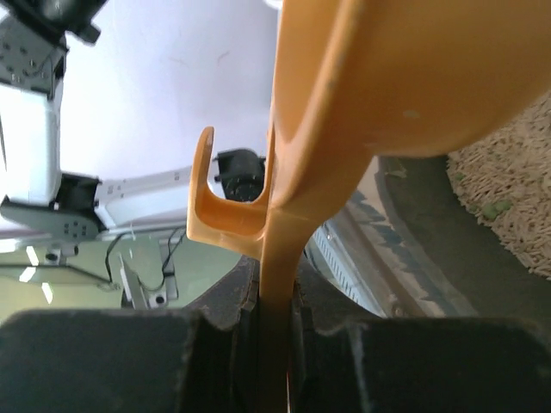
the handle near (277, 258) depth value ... 9 cm
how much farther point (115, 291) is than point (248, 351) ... 96 cm
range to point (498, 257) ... 18 cm
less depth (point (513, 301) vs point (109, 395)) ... point (109, 395)
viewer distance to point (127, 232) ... 88 cm
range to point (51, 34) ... 34 cm
